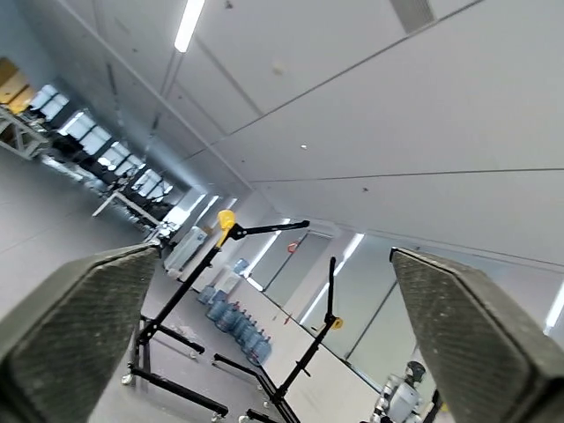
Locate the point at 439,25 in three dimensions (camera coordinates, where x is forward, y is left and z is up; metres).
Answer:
(1.318, -0.778, 1.010)

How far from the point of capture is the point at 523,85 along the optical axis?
128.8 cm

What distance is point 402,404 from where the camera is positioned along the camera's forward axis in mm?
1807

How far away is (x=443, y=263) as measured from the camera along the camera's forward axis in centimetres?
7.5

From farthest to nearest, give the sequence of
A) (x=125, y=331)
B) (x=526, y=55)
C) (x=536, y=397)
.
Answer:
(x=526, y=55)
(x=125, y=331)
(x=536, y=397)

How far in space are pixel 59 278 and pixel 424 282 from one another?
0.098 meters

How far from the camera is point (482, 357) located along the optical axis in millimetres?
62

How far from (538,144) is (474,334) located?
6.619 ft

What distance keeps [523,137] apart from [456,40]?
2.174 feet

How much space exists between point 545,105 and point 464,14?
0.590 m

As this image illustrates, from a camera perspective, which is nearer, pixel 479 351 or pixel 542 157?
pixel 479 351

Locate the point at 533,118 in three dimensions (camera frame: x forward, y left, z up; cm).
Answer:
(137.6, -130.4, 58.1)

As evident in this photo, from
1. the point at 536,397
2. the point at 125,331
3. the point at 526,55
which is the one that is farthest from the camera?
the point at 526,55

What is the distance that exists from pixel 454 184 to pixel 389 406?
170.2 cm

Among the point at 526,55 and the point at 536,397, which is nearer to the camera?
the point at 536,397

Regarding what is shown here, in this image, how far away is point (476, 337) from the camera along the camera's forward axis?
0.209 feet

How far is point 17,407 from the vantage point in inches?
2.46

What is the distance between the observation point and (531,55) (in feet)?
3.834

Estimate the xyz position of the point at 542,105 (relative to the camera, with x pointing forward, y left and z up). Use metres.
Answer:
(1.298, -1.279, 0.616)

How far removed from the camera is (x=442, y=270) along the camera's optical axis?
73mm

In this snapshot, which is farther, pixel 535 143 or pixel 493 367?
pixel 535 143

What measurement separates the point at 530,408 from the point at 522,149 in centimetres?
206.8

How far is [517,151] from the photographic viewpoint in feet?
5.152
